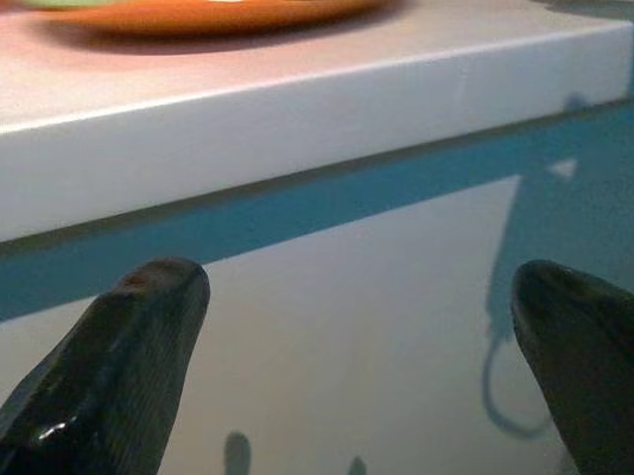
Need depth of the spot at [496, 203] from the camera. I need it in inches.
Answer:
Estimated at 10.4 inches.
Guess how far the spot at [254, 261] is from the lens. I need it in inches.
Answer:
8.6 inches from the camera.
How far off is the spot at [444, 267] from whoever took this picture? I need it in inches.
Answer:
Its depth is about 10.9 inches.
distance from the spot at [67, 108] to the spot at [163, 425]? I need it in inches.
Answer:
Straight line: 4.4 inches.
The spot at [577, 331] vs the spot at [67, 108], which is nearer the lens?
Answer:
That's the spot at [577, 331].
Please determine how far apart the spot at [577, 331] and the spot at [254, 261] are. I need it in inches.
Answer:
Somewhere around 6.2 inches.
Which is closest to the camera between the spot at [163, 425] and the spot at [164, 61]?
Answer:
Looks like the spot at [163, 425].
